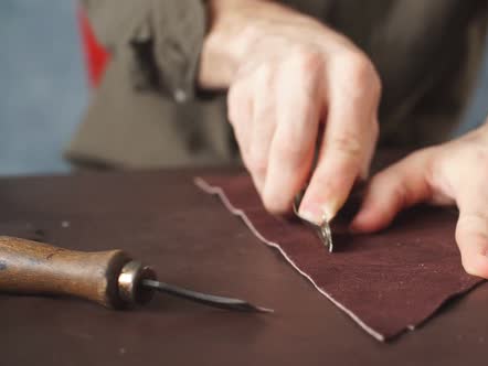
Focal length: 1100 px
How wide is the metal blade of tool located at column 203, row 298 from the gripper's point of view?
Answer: 0.005 m
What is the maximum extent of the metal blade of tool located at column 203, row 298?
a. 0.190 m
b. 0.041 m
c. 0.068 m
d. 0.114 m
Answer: c
